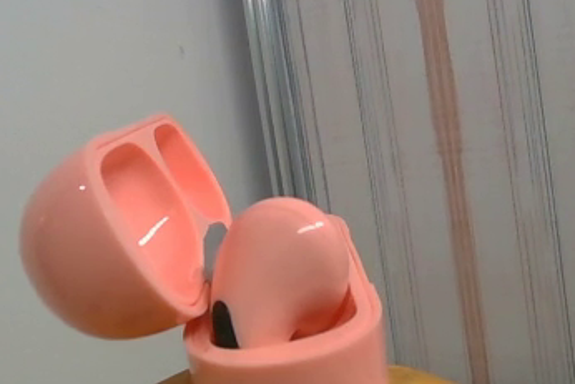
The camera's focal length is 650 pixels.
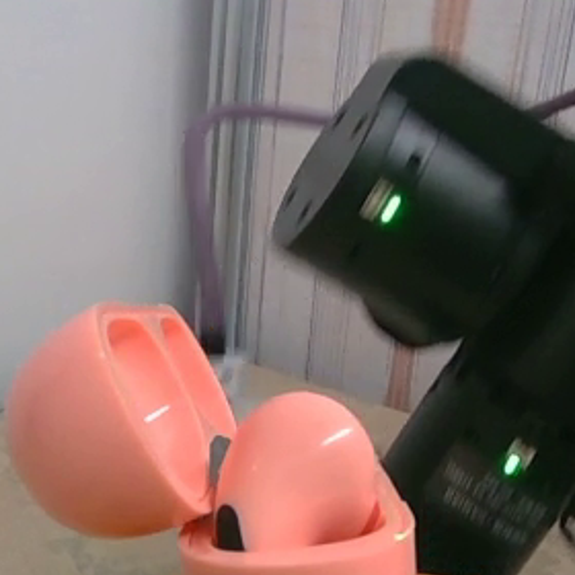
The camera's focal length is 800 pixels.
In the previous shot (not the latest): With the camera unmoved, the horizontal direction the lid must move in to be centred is right.
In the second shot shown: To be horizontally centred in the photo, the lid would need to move right.
